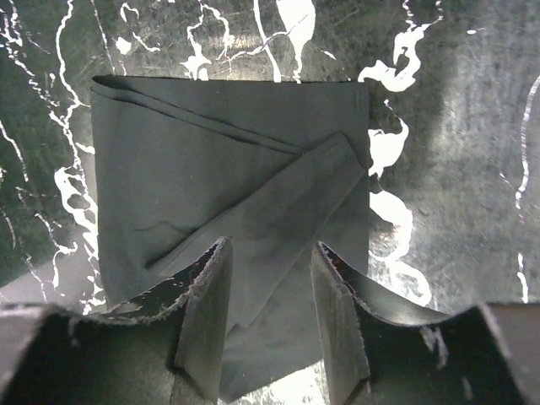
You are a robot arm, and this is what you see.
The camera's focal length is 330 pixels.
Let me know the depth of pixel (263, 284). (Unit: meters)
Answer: It's about 0.184 m away.
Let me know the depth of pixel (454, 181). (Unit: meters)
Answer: It's about 0.135 m away.
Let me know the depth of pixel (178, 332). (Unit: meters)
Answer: It's about 0.069 m away.
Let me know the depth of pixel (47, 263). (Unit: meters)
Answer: It's about 0.226 m away.
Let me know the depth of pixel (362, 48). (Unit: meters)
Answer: It's about 0.124 m away.
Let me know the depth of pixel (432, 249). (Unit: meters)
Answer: It's about 0.150 m away.
